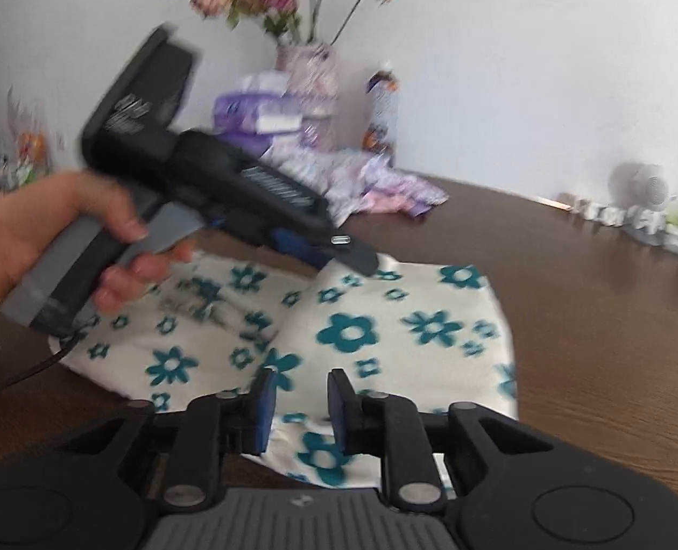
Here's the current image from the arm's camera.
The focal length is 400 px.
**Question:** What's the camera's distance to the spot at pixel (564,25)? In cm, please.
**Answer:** ~52.8 cm

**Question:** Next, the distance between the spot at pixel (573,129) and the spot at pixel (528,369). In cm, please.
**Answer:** ~55.5 cm

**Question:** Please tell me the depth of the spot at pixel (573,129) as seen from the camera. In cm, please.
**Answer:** ~60.5 cm

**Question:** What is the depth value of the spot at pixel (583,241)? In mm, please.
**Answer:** ~510 mm

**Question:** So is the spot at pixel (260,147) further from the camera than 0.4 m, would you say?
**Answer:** yes

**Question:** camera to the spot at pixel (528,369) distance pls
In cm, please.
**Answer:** ~26.5 cm

